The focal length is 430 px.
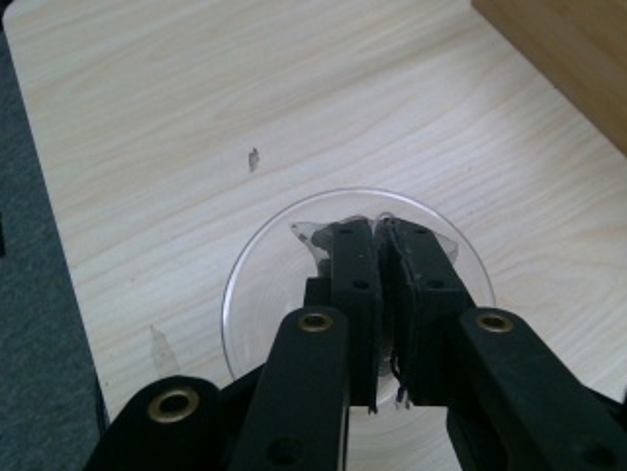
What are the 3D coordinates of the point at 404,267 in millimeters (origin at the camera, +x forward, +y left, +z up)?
(89, -19, -7)

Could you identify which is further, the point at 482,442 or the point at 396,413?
the point at 396,413

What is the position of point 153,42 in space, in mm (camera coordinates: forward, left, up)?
(292, 107, 130)

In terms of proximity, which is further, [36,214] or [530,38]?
[36,214]

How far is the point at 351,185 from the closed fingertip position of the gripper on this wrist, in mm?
123

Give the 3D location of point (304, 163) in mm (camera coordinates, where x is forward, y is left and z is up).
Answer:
(239, 4, 40)

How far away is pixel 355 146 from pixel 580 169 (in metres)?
0.124

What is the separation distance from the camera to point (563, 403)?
0.053 m

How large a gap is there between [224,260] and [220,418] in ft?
0.534

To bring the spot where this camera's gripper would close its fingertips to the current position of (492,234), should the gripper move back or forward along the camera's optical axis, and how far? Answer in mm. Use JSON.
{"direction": "forward", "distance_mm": 99}

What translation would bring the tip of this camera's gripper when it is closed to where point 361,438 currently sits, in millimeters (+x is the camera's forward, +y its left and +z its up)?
(68, -3, -80)

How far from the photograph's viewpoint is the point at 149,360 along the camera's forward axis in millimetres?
204

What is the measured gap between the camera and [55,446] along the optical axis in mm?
789

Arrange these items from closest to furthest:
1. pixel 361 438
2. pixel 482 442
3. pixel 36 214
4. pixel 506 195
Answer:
pixel 482 442 < pixel 361 438 < pixel 506 195 < pixel 36 214

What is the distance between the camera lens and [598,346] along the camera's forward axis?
183mm

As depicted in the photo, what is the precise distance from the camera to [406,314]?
0.085 metres

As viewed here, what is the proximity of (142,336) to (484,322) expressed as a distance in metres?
0.179

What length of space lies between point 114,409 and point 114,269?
0.224ft

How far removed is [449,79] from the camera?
0.833 feet

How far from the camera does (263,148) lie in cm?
24.7

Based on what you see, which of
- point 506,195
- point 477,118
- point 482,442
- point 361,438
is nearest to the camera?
point 482,442

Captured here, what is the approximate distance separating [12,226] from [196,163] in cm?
95.3

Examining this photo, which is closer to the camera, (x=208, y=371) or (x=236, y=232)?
(x=208, y=371)

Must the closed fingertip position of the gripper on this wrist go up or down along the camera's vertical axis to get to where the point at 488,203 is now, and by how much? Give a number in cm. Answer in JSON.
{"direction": "up", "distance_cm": 2.4}

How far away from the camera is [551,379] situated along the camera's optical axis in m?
0.058

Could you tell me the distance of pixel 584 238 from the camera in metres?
0.204

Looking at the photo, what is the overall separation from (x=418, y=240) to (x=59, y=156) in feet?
0.785
